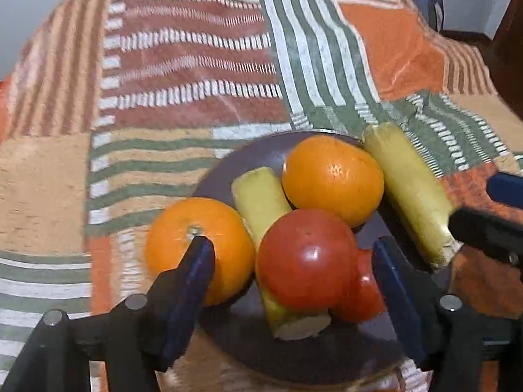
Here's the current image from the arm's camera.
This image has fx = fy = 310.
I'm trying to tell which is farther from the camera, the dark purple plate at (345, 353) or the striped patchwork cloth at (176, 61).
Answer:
striped patchwork cloth
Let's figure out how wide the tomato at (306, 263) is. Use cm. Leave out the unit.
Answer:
4.9
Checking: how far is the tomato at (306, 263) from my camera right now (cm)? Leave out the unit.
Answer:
13.0
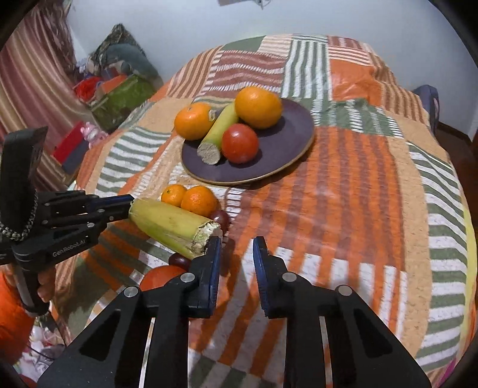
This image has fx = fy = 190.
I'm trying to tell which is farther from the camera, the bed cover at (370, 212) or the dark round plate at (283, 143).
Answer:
dark round plate
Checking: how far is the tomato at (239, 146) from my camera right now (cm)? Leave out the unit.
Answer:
20.0
